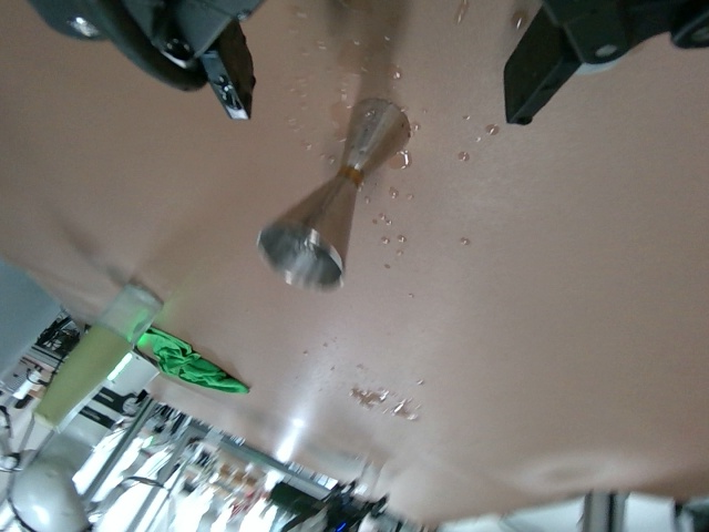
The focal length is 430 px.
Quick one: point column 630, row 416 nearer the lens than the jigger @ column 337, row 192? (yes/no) no
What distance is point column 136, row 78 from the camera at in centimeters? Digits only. 33.7
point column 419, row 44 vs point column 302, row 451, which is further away point column 302, row 451
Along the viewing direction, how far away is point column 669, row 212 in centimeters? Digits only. 24.7
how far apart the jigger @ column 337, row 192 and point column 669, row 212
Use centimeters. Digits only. 19.3
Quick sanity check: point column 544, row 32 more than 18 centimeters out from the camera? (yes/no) no
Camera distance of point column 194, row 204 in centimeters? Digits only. 44.9
